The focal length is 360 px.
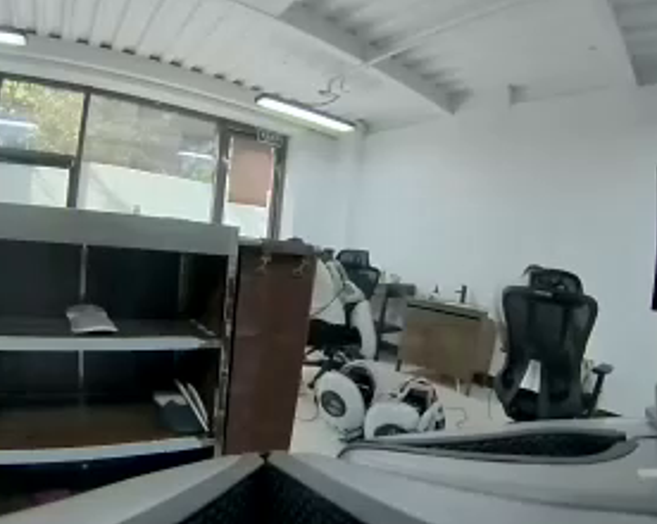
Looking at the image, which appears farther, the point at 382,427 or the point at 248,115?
the point at 248,115

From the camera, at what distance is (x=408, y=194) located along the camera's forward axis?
425.2cm

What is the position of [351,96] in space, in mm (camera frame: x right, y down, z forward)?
(302, -1913, 4034)

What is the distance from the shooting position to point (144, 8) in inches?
93.80

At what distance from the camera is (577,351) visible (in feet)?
5.548

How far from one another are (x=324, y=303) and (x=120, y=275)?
1.711 m

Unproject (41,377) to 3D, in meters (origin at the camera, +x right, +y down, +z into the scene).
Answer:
(-0.940, 0.385, 0.918)

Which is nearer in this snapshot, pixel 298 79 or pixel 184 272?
pixel 184 272

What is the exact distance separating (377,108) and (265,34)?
178.7 cm

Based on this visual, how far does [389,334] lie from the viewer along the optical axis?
12.933 ft

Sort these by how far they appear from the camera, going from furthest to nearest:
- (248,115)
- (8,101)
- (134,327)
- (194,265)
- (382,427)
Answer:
1. (248,115)
2. (8,101)
3. (382,427)
4. (194,265)
5. (134,327)

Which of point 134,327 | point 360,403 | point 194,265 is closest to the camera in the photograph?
point 134,327

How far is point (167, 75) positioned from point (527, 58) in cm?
348.7

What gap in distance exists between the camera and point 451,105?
3882mm

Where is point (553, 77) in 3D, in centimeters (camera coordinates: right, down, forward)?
(219.4, -174.6, 309.2)

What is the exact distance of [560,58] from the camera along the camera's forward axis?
2754 millimetres

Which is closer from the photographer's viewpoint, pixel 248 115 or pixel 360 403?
pixel 360 403

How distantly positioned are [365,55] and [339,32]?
32.9 cm

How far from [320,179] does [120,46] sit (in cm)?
298.6

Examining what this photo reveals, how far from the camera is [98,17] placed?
2.402m

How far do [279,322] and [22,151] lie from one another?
358.8 centimetres

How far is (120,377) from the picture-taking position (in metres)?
1.079

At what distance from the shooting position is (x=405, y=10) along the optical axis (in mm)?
2507
